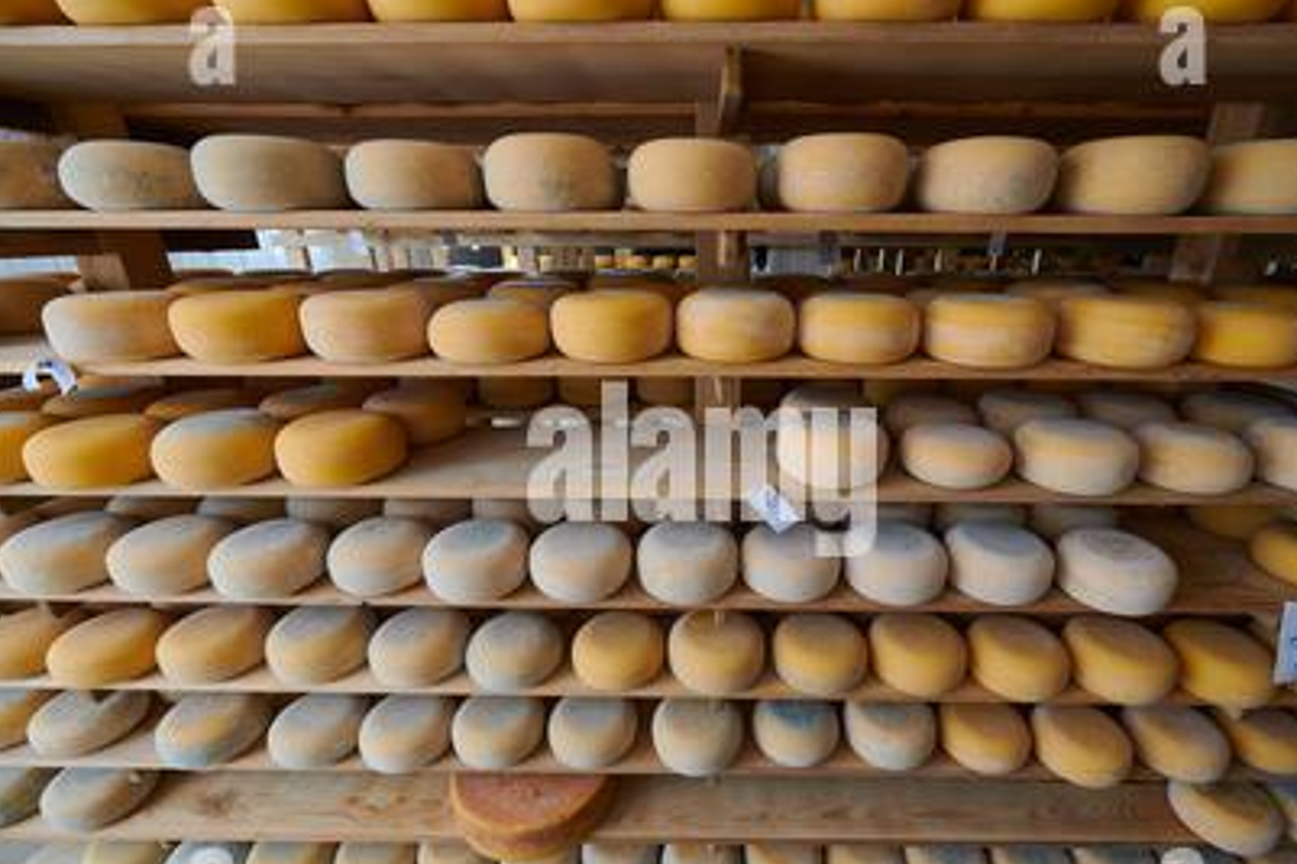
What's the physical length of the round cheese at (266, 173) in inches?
9.8
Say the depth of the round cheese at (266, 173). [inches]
46.7
